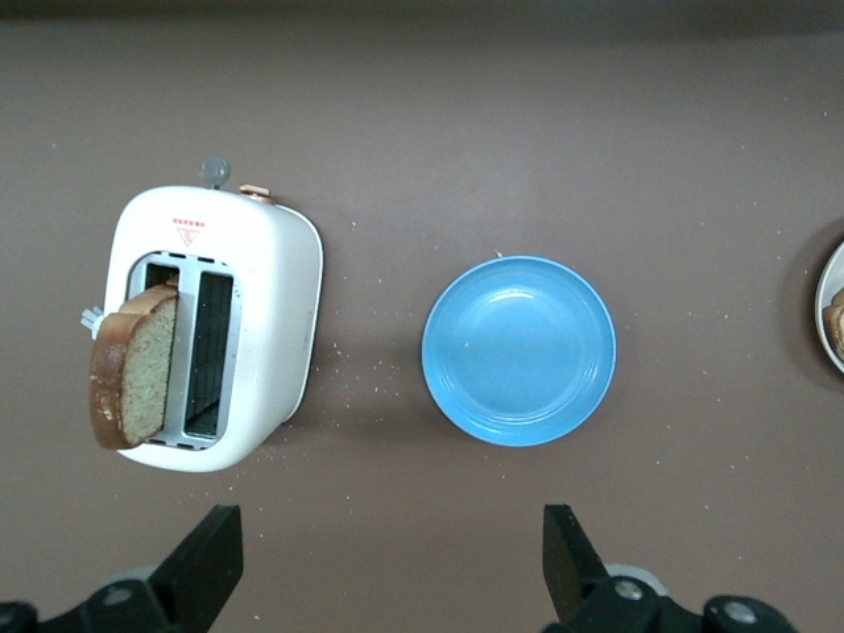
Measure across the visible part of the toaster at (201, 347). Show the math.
Real size ≈ 21.6 cm
Opposite edges: (185, 470), (223, 191)
Apparent size = sqrt((223 - 185)^2 + (470 - 191)^2) = 282 px
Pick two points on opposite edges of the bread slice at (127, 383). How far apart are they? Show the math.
Real size ≈ 10.5 cm
Opposite edges: (120, 448), (138, 294)
Apparent size = sqrt((138 - 120)^2 + (448 - 294)^2) = 155 px
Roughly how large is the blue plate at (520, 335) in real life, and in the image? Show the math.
Real size ≈ 19.7 cm
Opposite edges: (422, 350), (615, 350)
Apparent size = 615 - 422 = 193 px
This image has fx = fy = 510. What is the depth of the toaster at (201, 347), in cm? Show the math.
Distance from the camera = focal length * real size / apparent size = 510 * 21.6 / 282 = 39.1 cm
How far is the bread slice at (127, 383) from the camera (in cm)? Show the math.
Distance from the camera = focal length * real size / apparent size = 510 * 10.5 / 155 = 34.5 cm
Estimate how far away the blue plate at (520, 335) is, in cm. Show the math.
Distance from the camera = focal length * real size / apparent size = 510 * 19.7 / 193 = 52.1 cm
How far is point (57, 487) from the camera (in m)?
0.568
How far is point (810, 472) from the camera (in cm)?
56.2
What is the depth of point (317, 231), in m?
0.533
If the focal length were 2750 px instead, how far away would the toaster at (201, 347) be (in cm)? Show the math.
Distance from the camera = focal length * real size / apparent size = 2750 * 21.6 / 282 = 210.6 cm
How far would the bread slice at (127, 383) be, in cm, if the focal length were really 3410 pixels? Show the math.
Distance from the camera = focal length * real size / apparent size = 3410 * 10.5 / 155 = 231.0 cm
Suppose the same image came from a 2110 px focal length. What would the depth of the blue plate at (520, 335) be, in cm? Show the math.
Distance from the camera = focal length * real size / apparent size = 2110 * 19.7 / 193 = 215.4 cm
